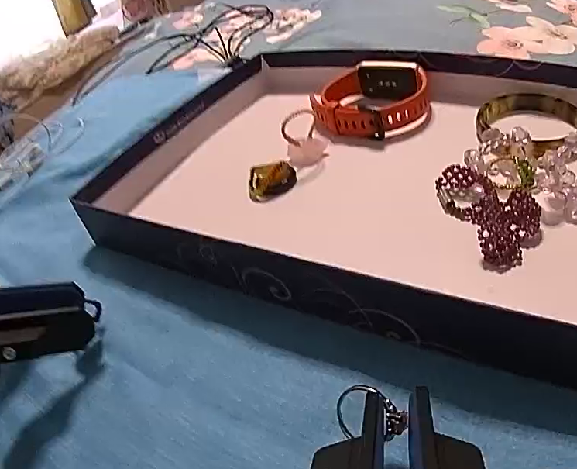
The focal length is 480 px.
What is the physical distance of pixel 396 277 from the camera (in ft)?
0.589

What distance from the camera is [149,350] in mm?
189

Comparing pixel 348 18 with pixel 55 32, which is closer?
pixel 348 18

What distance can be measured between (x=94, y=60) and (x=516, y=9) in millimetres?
2069

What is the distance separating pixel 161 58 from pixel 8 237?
0.664 m

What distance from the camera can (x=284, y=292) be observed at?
6.91 inches

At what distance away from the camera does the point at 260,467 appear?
0.450ft

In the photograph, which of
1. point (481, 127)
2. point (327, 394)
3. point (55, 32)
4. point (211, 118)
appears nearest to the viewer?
point (327, 394)

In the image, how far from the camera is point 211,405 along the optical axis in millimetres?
161

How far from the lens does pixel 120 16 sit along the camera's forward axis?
7.817 feet

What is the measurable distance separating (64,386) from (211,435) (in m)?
0.083

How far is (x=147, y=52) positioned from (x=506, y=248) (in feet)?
3.208

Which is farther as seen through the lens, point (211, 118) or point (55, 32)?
point (55, 32)

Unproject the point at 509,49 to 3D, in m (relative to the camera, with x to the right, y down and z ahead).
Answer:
(0.227, -0.209, 0.450)

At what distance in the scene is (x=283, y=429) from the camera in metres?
0.145

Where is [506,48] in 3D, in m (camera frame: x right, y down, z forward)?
(0.225, -0.210, 0.451)

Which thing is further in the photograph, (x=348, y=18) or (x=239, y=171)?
(x=348, y=18)

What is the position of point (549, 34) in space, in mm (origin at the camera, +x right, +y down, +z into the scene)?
(289, -246, 462)

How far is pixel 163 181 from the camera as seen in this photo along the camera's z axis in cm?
29.7

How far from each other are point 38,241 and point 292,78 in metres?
0.212

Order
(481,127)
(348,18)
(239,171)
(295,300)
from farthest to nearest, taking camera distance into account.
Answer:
(348,18) > (239,171) > (481,127) > (295,300)

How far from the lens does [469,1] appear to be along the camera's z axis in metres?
0.549

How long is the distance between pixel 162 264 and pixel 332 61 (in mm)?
185
